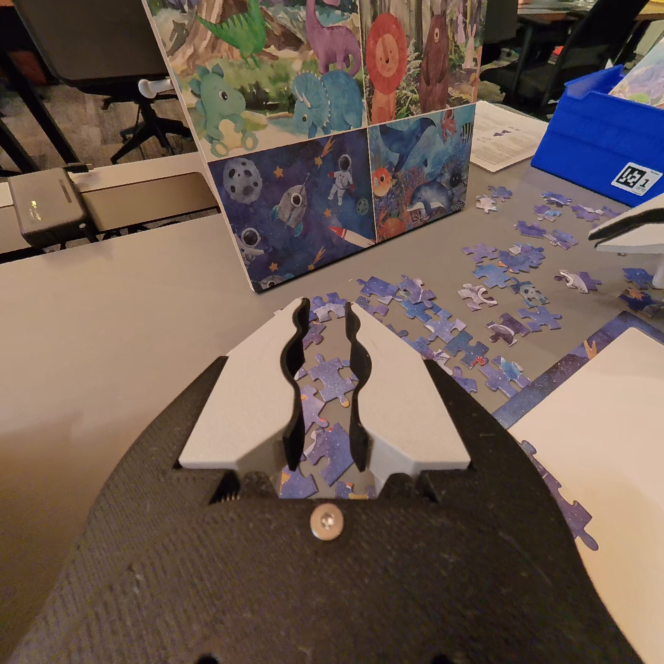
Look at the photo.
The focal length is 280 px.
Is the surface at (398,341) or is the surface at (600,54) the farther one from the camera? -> The surface at (600,54)
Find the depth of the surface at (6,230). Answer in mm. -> Approximately 309 millimeters
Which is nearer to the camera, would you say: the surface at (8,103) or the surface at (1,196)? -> The surface at (1,196)
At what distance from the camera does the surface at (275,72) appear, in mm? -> Approximately 204 millimeters
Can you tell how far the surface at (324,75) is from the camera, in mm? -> Approximately 222 millimeters
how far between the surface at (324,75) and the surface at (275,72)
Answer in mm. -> Approximately 42 millimeters
